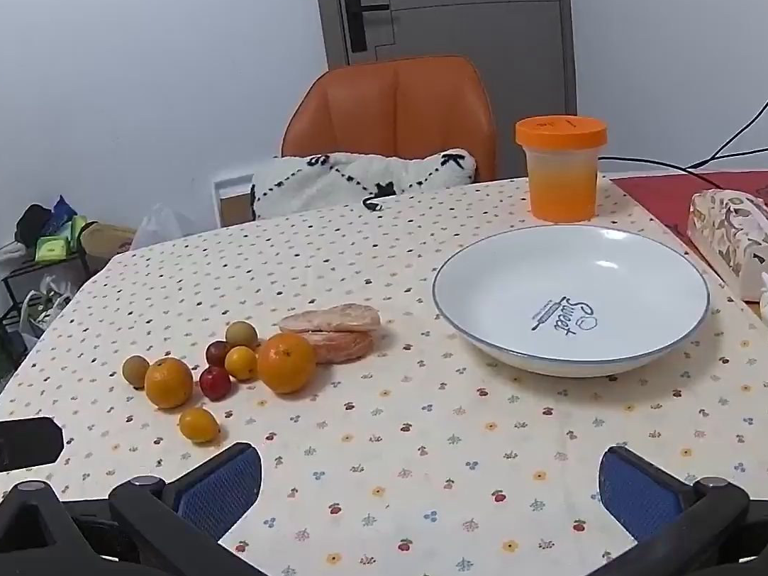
lens-to-white plate distance - 16 in
